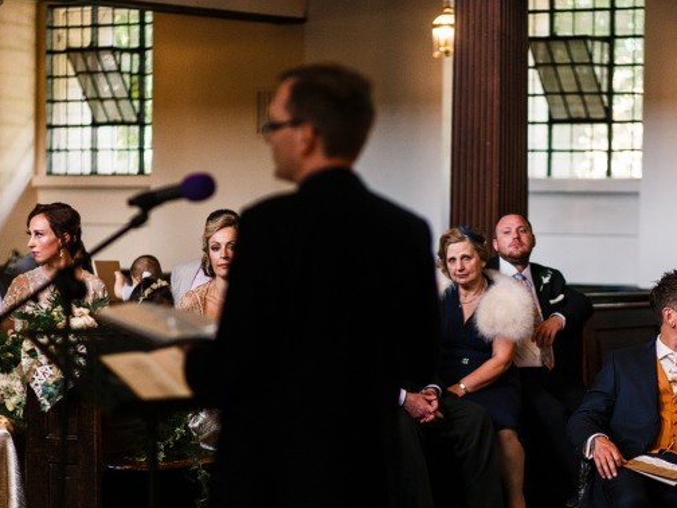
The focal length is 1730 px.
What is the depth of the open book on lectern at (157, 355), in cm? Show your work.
Edges: (100, 324), (216, 325)
Actual span parallel to the image plane ~ 23.7 cm
Apparent span = sqrt((216 - 100)**2 + (325 - 324)**2) = 116 px
Distance = focal length * actual span / apparent span = 1730 * 23.7 / 116 = 353.5 cm
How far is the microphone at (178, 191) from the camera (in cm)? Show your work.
Edges: (127, 201), (216, 183)
Actual span parallel to the image plane ~ 19.5 cm
Apparent span = sqrt((216 - 127)**2 + (201 - 183)**2) = 91 px
Distance = focal length * actual span / apparent span = 1730 * 19.5 / 91 = 370.7 cm
